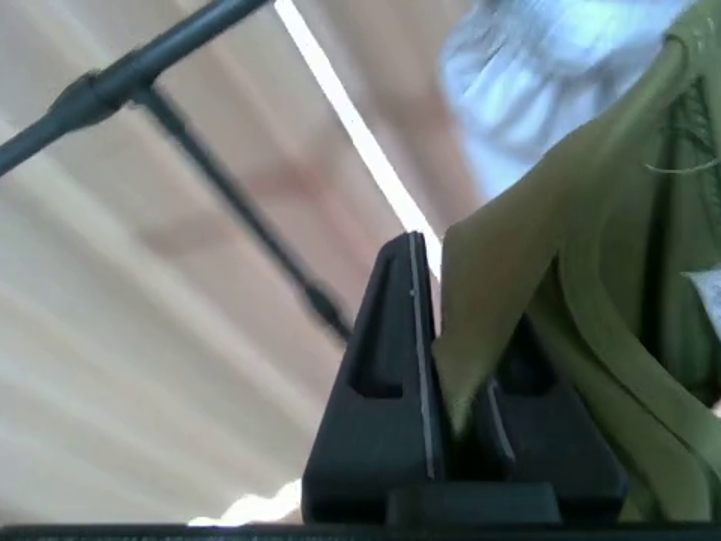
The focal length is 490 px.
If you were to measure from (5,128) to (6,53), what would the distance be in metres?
0.110

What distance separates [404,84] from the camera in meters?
0.735

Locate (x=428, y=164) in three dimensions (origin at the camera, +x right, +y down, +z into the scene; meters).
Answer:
(0.111, -0.170, 0.786)

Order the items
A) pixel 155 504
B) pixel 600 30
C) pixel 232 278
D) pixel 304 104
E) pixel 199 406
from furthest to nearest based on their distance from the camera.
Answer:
pixel 155 504 → pixel 199 406 → pixel 232 278 → pixel 304 104 → pixel 600 30

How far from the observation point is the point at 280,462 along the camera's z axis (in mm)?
1332

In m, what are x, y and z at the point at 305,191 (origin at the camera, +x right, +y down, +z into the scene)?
(-0.090, -0.132, 0.834)

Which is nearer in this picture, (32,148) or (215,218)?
(32,148)

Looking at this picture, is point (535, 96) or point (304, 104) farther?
point (304, 104)

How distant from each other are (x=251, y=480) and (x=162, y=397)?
421 mm

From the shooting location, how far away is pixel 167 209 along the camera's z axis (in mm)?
828

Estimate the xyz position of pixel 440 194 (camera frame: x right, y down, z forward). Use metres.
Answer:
(0.138, -0.129, 0.831)

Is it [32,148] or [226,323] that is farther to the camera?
[226,323]

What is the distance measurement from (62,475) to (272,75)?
1147 millimetres

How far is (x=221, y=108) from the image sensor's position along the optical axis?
2.406 ft

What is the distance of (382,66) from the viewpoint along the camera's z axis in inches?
27.64

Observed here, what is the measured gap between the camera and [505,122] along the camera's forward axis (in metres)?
0.526

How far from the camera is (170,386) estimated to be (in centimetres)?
109.5

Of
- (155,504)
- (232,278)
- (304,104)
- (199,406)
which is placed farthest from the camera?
(155,504)

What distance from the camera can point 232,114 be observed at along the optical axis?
0.742 meters

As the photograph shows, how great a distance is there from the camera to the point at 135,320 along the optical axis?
96.6cm

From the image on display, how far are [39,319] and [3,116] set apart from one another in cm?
40.3

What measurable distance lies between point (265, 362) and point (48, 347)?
409 millimetres

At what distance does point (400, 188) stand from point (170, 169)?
36.3 cm
